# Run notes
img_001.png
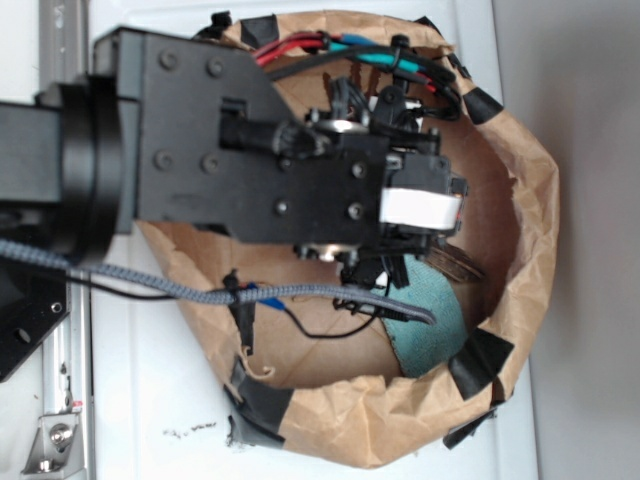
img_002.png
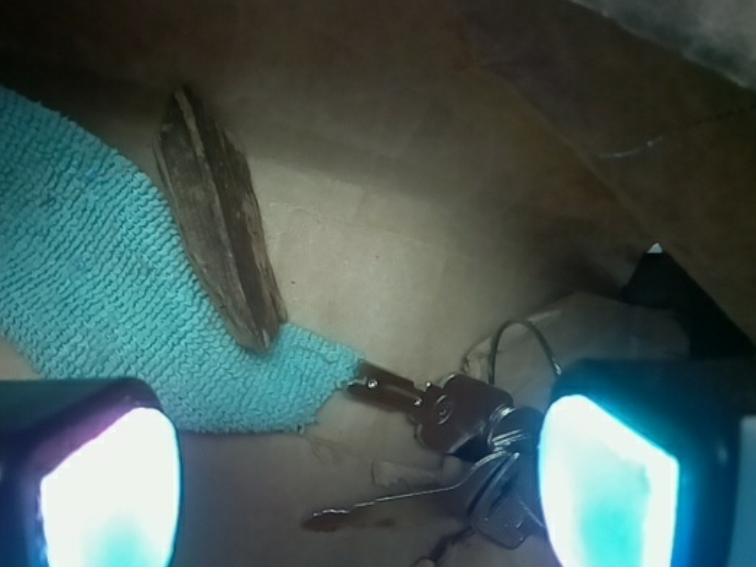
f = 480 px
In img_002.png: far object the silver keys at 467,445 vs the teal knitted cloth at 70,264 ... The silver keys
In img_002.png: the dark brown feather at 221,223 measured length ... 2.7 inches
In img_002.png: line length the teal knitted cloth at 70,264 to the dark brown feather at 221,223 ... 1.4 inches
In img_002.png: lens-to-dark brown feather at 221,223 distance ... 4.7 inches
